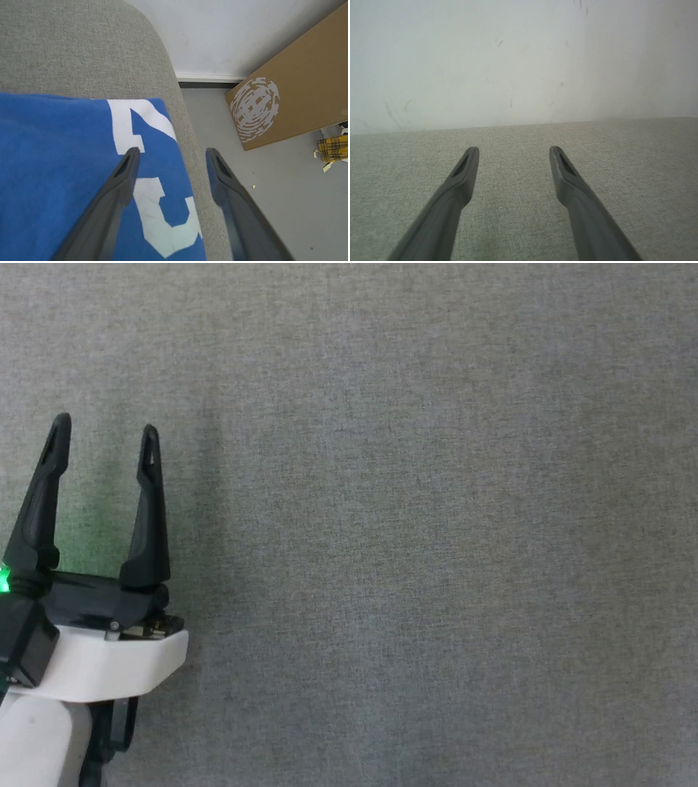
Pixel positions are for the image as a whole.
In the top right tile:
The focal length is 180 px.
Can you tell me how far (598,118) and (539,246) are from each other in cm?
45.7

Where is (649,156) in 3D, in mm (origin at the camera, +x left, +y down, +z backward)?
(-166, 35, -238)

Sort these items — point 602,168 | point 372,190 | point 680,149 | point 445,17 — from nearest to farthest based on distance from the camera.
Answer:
point 372,190, point 602,168, point 680,149, point 445,17

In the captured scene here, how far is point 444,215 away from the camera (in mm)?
64

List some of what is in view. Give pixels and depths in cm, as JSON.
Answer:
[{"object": "pale wall", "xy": [507, 54], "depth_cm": 36.7}]

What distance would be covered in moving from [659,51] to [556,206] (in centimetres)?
52.0

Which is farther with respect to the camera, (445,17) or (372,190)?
(445,17)

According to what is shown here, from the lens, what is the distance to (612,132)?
0.298 metres

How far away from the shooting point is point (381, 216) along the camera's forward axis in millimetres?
142

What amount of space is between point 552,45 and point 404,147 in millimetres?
335

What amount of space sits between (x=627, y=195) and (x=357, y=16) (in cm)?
46.0

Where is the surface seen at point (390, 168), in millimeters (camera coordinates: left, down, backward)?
(148, 43, -196)

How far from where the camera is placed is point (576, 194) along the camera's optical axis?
7.4cm

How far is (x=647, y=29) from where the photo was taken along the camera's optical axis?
41.6 centimetres

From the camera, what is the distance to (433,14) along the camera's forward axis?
0.982 ft

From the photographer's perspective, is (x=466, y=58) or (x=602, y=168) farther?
(x=466, y=58)

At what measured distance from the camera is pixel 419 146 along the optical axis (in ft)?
0.793

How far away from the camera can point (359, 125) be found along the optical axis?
1.219ft
